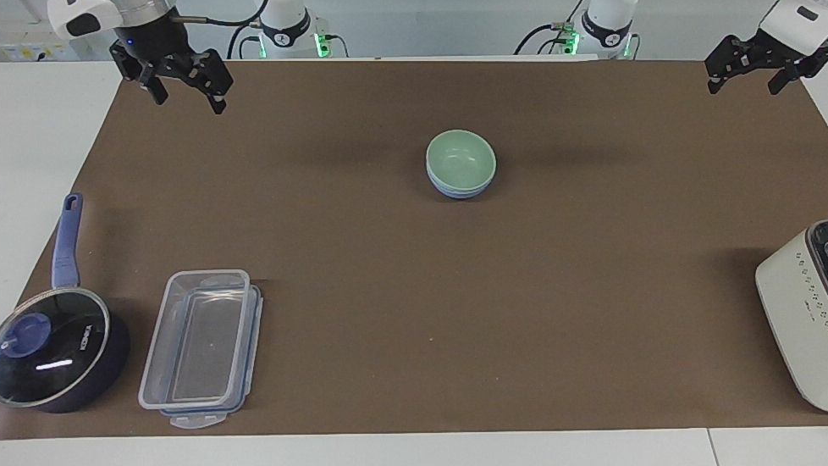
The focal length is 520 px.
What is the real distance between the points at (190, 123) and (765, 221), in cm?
119.6
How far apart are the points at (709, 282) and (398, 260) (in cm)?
56.0
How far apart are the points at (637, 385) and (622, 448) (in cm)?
9.9
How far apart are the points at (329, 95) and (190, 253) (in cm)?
44.2
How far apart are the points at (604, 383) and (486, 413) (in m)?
0.196
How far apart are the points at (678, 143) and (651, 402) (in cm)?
54.1
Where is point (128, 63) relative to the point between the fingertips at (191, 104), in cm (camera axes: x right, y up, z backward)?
-5.8, 5.0, 5.3
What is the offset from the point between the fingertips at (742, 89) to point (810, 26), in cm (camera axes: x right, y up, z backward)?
-3.8, 4.1, 20.1
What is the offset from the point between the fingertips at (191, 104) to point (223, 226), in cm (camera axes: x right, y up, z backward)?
-5.6, -20.5, -23.3
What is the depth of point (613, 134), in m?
1.127
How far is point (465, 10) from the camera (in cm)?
191.7
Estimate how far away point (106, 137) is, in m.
1.093
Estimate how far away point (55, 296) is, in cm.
82.2
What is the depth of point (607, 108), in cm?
116.9
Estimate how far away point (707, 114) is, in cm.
116.3
